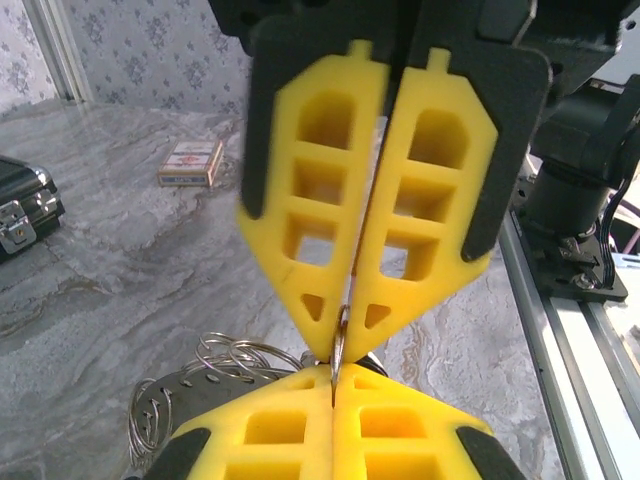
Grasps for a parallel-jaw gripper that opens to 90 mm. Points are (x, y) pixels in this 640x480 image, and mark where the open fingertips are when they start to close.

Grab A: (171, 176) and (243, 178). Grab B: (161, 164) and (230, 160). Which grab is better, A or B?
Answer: B

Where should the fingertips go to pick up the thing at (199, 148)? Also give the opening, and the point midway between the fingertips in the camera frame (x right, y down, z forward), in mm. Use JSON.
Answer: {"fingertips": [[154, 177], [219, 177]], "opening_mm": 74, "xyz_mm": [-159, -72, 452]}

